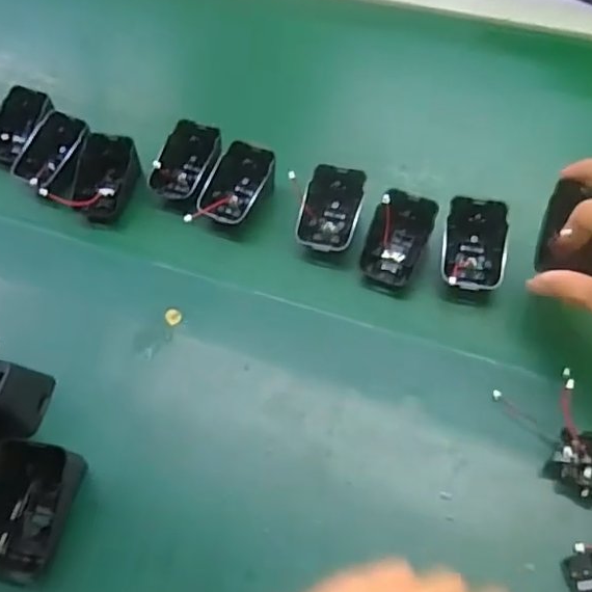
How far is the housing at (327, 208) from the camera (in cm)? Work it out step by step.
Edge pixels: (340, 167), (323, 253)
Actual size ≈ 6.8 cm
Apparent size = sqrt((340 - 323)^2 + (253 - 167)^2) = 88 px
Focal length ≈ 610 px
Distance from the camera = focal length * actual size / apparent size = 610 * 6.8 / 88 = 47.1 cm
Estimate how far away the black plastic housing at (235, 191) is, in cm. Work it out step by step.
Edge pixels: (260, 147), (217, 227)
Actual size ≈ 7.3 cm
Apparent size = sqrt((260 - 217)^2 + (227 - 147)^2) = 91 px
Distance from the camera = focal length * actual size / apparent size = 610 * 7.3 / 91 = 48.9 cm
